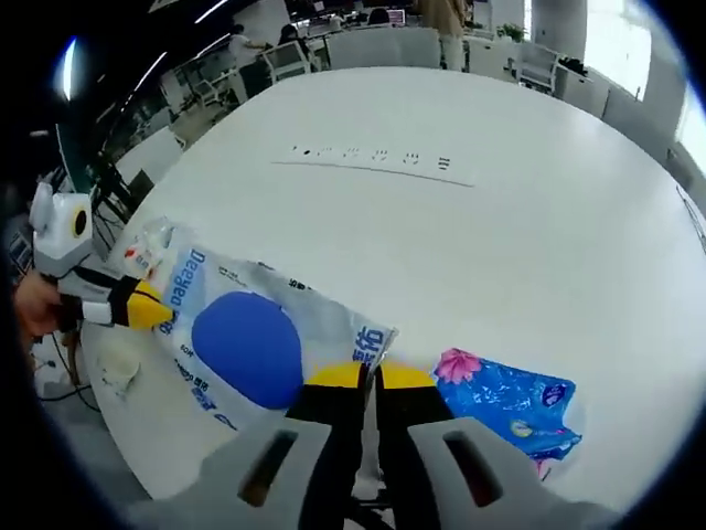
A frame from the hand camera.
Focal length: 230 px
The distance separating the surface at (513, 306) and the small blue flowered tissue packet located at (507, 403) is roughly 3.1 in.
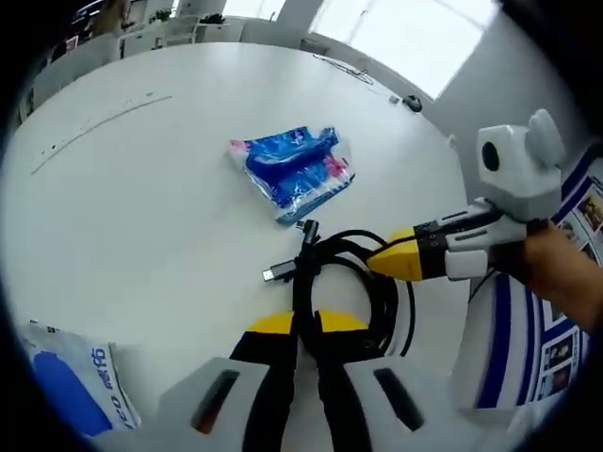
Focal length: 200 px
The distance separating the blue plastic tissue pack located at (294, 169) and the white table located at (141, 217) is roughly 5.9 in.
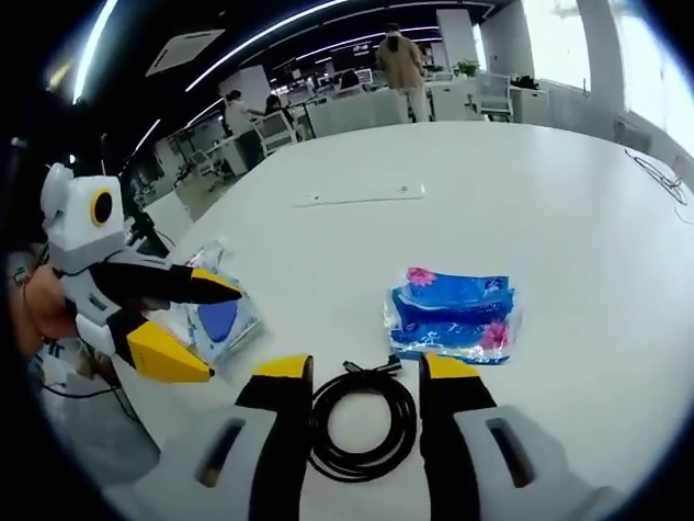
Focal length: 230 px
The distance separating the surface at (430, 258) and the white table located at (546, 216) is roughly 9.2 in.
